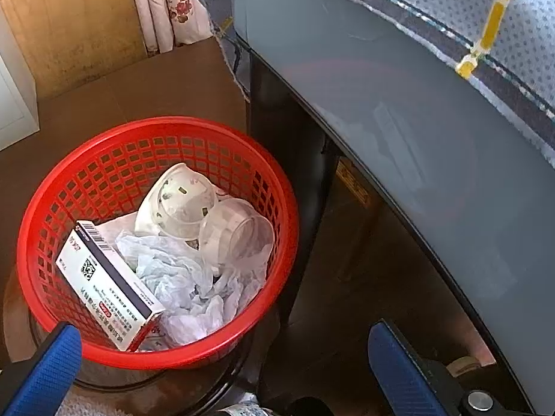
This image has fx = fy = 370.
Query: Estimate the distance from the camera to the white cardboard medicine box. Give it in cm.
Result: 25.2 cm
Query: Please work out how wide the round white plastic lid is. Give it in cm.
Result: 5.4 cm
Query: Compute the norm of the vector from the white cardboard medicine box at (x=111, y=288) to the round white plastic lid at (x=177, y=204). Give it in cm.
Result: 8.7 cm
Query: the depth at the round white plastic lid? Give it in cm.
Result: 29.7 cm
